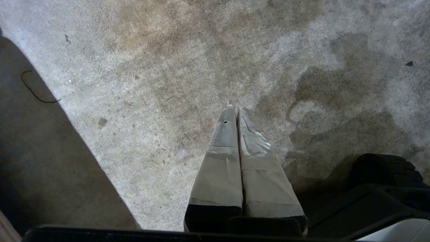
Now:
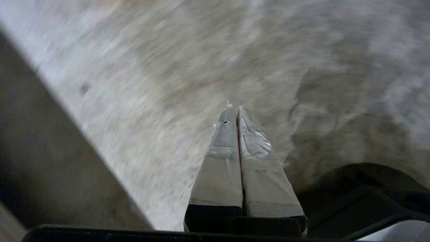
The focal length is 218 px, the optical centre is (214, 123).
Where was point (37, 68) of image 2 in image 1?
[57, 101]
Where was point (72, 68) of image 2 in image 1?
[91, 103]
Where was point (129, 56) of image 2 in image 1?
[147, 97]
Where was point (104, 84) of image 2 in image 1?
[122, 120]
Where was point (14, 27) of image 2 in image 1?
[39, 62]
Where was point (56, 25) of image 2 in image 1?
[80, 63]
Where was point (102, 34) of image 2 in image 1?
[124, 75]
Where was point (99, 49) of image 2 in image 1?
[120, 88]
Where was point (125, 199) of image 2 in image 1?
[133, 225]
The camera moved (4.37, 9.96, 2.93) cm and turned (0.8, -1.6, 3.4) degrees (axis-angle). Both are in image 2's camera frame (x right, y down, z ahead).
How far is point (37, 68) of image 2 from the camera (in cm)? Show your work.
Same point in image 1: (57, 101)
Lens distortion: small
Without the rotation = (57, 101) rotated by (-0.8, 1.6, -3.4) degrees = (65, 113)
Disparity in y = 113 - 68 = 45 px
Pixels from centre = 113 - 123 = -10 px
Depth = (focal length * move down - pixels from centre * move ahead) / disparity = (218 * 9.96 - (-10) * 2.93) / 45 = (2171.28 - (-29.3)) / 45 = 2200.58 / 45 = 48.9 cm
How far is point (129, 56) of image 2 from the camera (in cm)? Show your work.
Same point in image 1: (147, 97)
Lens distortion: small
Without the rotation = (147, 97) rotated by (-0.8, 1.6, -3.4) degrees = (152, 104)
Disparity in y = 104 - 56 = 48 px
Pixels from centre = 104 - 123 = -19 px
Depth = (focal length * move down - pixels from centre * move ahead) / disparity = (218 * 9.96 - (-19) * 2.93) / 48 = (2171.28 - (-55.67)) / 48 = 2226.95 / 48 = 46.4 cm
